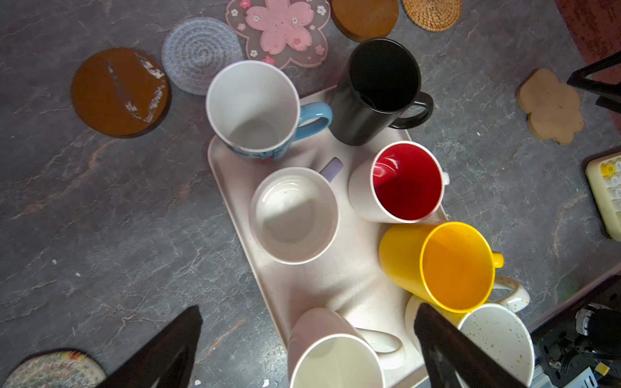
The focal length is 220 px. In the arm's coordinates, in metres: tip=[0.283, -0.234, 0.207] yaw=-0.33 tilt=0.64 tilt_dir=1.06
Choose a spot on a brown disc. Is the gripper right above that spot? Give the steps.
Brown disc: pixel (119, 92)
Where the gripper would land: (287, 258)
Offset right in the picture ≈ -0.214 m
Offset up in the picture ≈ 0.194 m
Picture right, in the arm's axes = (cos(yaw), sin(yaw)) = (cos(-0.33), sin(-0.33)) = (0.946, -0.324)
Picture up, in the arm's axes = (-sin(yaw), cos(yaw)) = (0.324, 0.946)
Move = offset right × picture right + offset up × picture up = -0.214 × (0.946, -0.324) + 0.194 × (0.324, 0.946) = (-0.140, 0.253) m
Goal = tip + move = (0.283, -0.234) + (-0.140, 0.253) = (0.143, 0.019) m
Distance to move = √((-0.140)² + 0.253²) = 0.289 m
Lined up (within 0.02 m)? 0.289 ≥ 0.02, so no
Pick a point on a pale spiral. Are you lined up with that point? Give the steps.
Pale spiral: pixel (201, 55)
Where the gripper would land: (287, 258)
Offset right in the picture ≈ -0.122 m
Offset up in the picture ≈ 0.255 m
Picture right, in the arm's axes = (cos(yaw), sin(yaw)) = (cos(-0.33), sin(-0.33)) = (0.946, -0.324)
Picture up, in the arm's axes = (-sin(yaw), cos(yaw)) = (0.324, 0.946)
Move = offset right × picture right + offset up × picture up = -0.122 × (0.946, -0.324) + 0.255 × (0.324, 0.946) = (-0.033, 0.281) m
Goal = tip + move = (0.283, -0.234) + (-0.033, 0.281) = (0.250, 0.047) m
Distance to move = √((-0.033)² + 0.281²) = 0.283 m
Lined up (within 0.02 m)? 0.283 ≥ 0.02, so no
